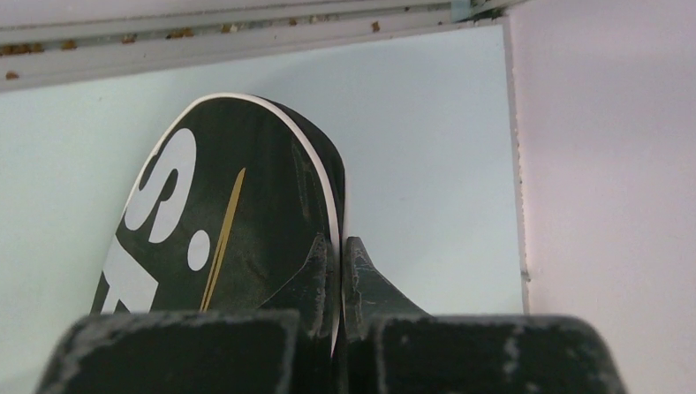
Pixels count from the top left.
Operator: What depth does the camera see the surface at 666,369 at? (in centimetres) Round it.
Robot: Maybe 41 centimetres.
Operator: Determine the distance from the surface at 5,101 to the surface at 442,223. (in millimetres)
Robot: Best guess: 404 millimetres.
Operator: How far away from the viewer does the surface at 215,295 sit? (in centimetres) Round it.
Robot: 18 centimetres from the camera.
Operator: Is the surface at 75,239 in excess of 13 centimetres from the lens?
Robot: yes
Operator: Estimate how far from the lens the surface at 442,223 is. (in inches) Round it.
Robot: About 18 inches.
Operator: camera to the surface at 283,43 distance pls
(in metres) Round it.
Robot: Its depth is about 0.37 metres.
